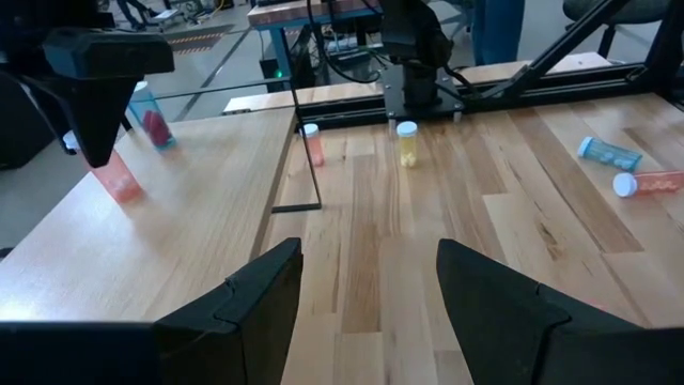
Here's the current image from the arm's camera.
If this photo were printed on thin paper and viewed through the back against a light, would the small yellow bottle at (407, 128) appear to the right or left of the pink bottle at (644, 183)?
right
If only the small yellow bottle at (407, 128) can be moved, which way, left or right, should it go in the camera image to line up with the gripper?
left
